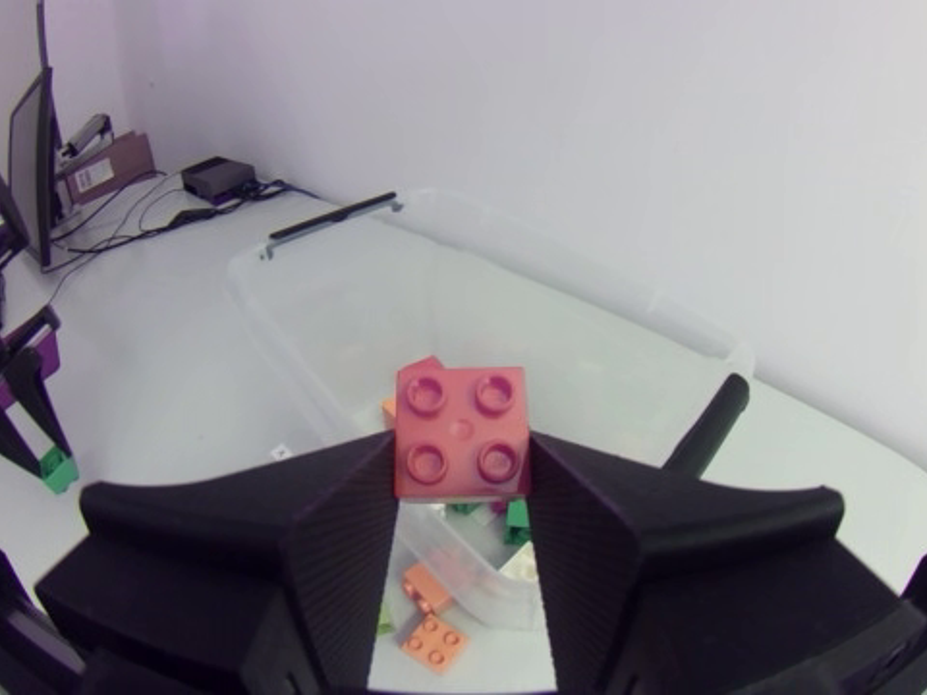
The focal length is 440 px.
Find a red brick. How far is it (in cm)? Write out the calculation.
Location: (460, 433)
Edge pixels: (393, 430), (528, 426)
Apparent span = √((528 − 393)² + (430 − 426)²) = 135 px
True span ≈ 3.0 cm
Depth = focal length × true span / apparent span = 440 × 3.0 / 135 = 9.8 cm
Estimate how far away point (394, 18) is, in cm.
49.3
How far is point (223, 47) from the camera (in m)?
0.783
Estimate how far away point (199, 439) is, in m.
0.354
